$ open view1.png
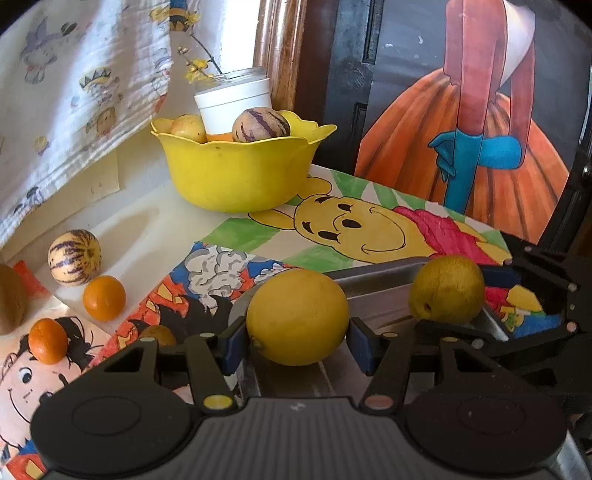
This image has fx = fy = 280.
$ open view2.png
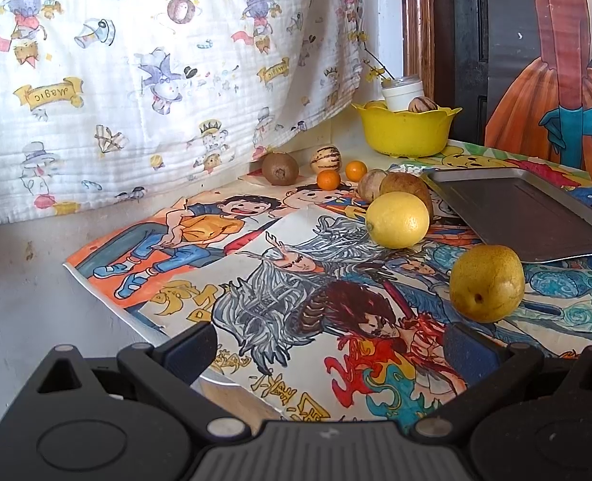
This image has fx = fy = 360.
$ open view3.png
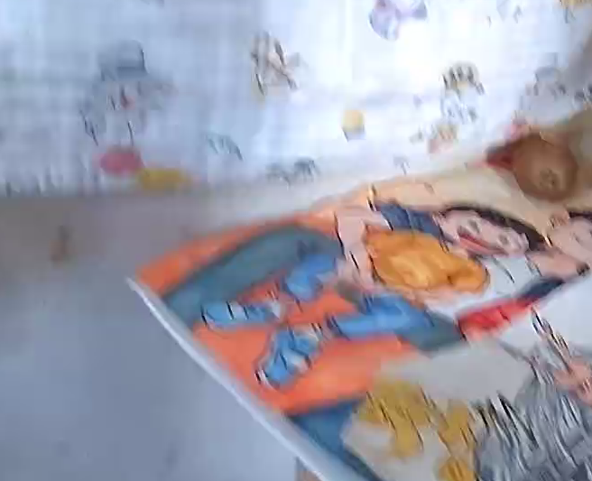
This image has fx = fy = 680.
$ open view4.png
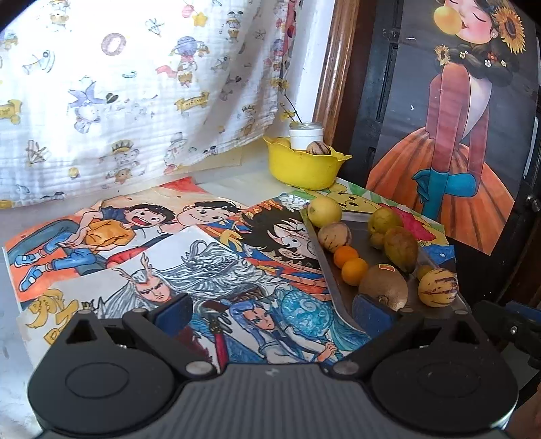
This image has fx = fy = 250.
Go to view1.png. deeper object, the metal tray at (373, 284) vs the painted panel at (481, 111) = the painted panel
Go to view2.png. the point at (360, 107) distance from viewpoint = 26 inches
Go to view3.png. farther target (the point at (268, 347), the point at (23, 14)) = the point at (268, 347)
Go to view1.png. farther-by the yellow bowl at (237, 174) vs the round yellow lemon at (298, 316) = 5 inches
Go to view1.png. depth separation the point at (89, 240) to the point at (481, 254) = 5 inches
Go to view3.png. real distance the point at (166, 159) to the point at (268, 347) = 4 inches
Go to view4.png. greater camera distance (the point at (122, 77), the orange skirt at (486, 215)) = the orange skirt at (486, 215)
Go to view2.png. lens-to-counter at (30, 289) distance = 12 inches
